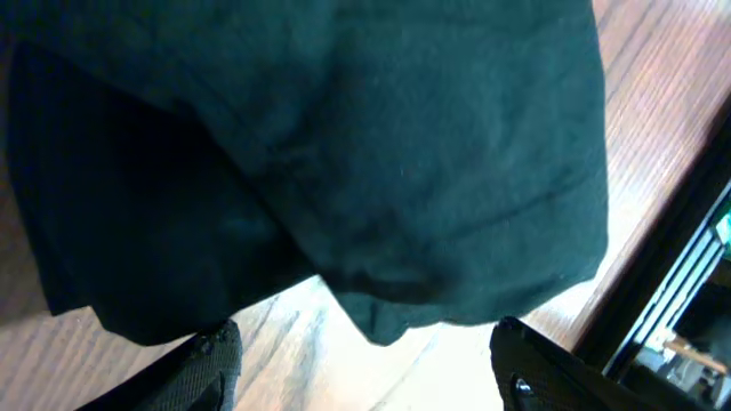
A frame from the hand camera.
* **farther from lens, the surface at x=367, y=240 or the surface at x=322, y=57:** the surface at x=367, y=240
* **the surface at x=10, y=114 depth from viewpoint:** 8 cm
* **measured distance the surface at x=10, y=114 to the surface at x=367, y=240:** 9 cm
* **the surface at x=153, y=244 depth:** 8 cm
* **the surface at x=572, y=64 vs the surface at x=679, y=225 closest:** the surface at x=572, y=64
